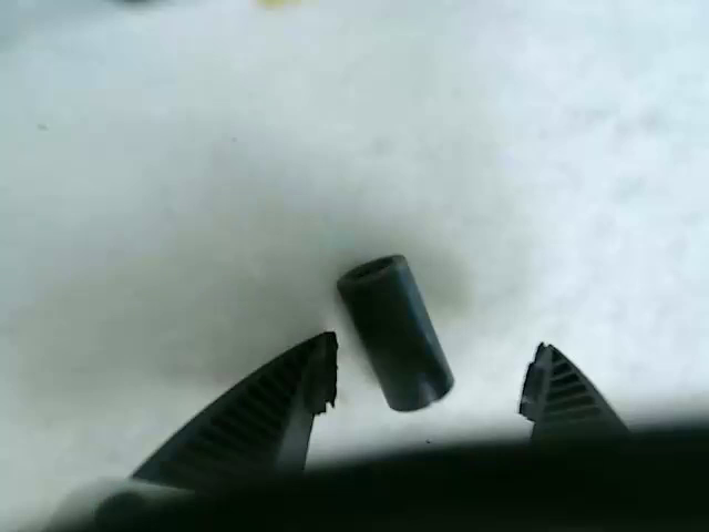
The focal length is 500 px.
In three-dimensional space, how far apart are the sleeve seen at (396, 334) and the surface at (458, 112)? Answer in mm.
Measured in 3D, the distance from the sleeve seen at (396, 334) to the surface at (458, 112) is 62 millimetres.
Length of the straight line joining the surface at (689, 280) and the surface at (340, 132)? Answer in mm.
Going straight from the surface at (689, 280) to the surface at (340, 132) covers 129 millimetres.
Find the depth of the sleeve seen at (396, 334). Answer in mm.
The depth of the sleeve seen at (396, 334) is 116 millimetres.
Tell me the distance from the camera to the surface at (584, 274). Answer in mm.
The surface at (584, 274) lies at roughly 152 millimetres from the camera.
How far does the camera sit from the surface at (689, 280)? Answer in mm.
In this image, the depth of the surface at (689, 280) is roughly 168 millimetres.
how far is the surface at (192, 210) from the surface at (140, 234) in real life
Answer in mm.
The direct distance between the surface at (140, 234) and the surface at (192, 210) works out to 12 millimetres.
